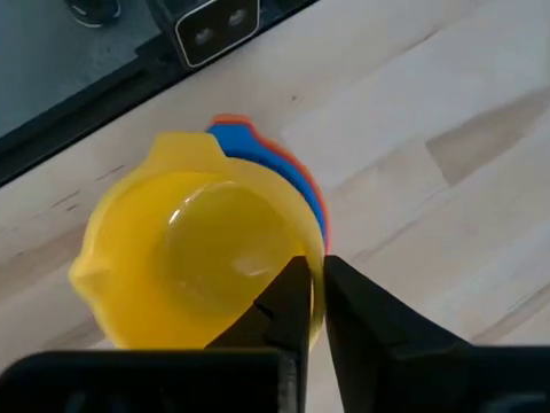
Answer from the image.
Along the viewing direction, how far away is the spot at (147, 271) in millimeters?
Approximately 123 millimeters.
So how far away from us is the spot at (380, 78) in this picture in millimeters?
Approximately 216 millimeters.
Compare the depth of the spot at (344, 339) and the spot at (225, 94). Which is farther?
The spot at (225, 94).
Please tell me the depth of the spot at (329, 88) as seen from the camera. Report lengths in millimeters.
Approximately 213 millimeters.
